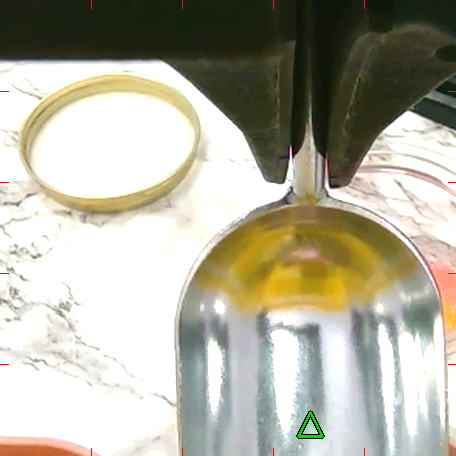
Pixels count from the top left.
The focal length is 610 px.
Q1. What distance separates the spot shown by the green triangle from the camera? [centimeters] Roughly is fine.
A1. 12 centimetres

